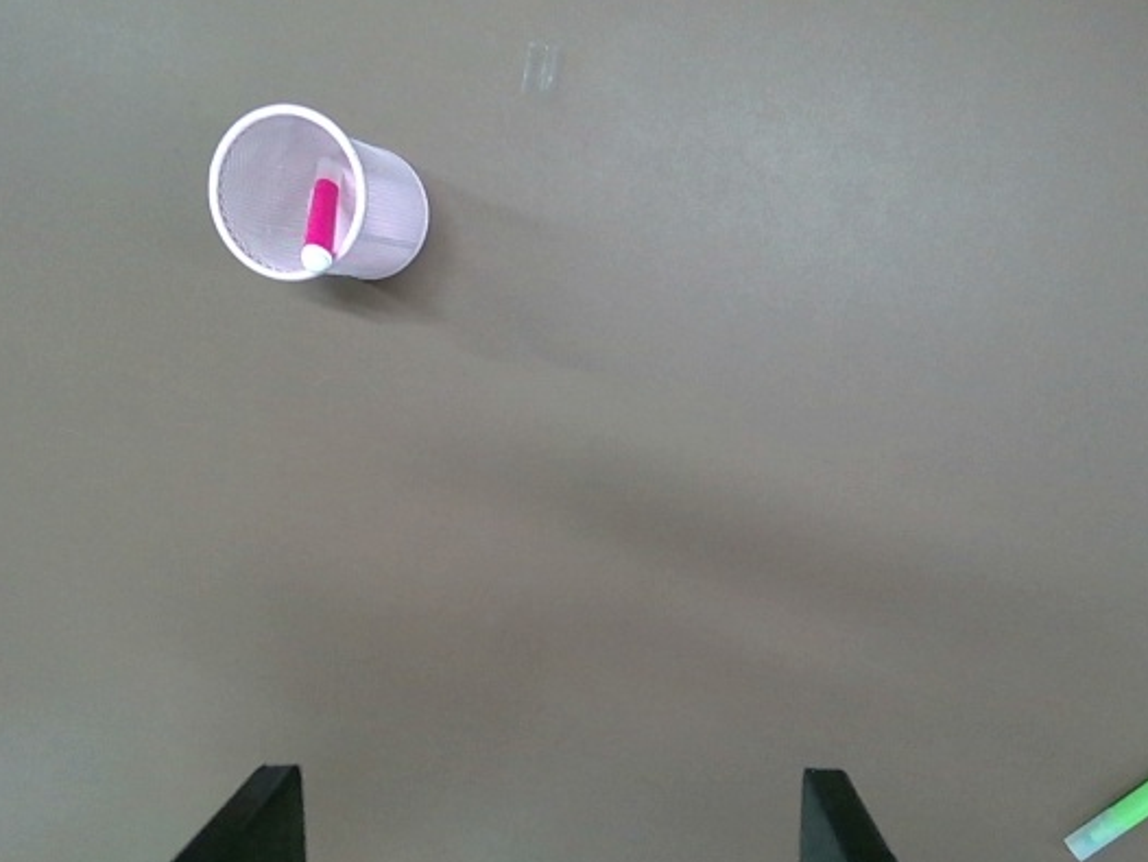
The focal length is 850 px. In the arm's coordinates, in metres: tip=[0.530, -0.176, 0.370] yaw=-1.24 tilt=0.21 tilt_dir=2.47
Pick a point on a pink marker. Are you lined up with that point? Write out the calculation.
Pink marker: pixel (319, 245)
Spot straight below the gripper: (701, 445)
Gap right in the image ≈ -0.192 m
Gap up in the image ≈ 0.122 m
Image right, in the arm's axes = (cos(yaw), sin(yaw)) = (cos(-1.24), sin(-1.24)) = (0.325, -0.946)
Image up, in the arm's axes = (-sin(yaw), cos(yaw)) = (0.946, 0.325)
Move = gap right · image right + gap up · image up = -0.192 · (0.325, -0.946) + 0.122 · (0.946, 0.325) = (0.053, 0.221) m
New position = tip + move = (0.530, -0.176) + (0.053, 0.221) = (0.583, 0.045) m
Length of the move = √(0.053² + 0.221²) = 0.227 m
Lined up (within 0.02 m)? 0.227 ≥ 0.02, so no
